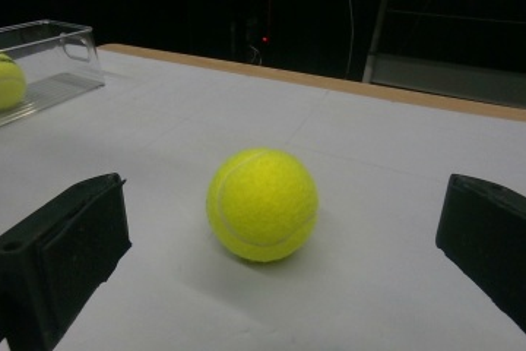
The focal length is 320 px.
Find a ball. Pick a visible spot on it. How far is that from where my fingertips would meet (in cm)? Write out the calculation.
Where the fingertips would meet: at (280, 193), depth ≈ 11.2 cm
Ball: at (263, 205), depth ≈ 15.9 cm
Forward = object depth - fingertip depth = 15.9 - 11.2 = 4.7 cm
Right of the fingertips ≈ -0.5 cm
Down from the fingertips ≈ 0.9 cm
Straight-line distance = sqrt(forward^2 + right^2 + down^2) = sqrt(4.7^2 + (-0.5)^2 + 0.9^2) = 4.8 cm
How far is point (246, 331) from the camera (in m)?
0.165
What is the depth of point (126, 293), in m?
0.181
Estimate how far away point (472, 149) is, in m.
0.306
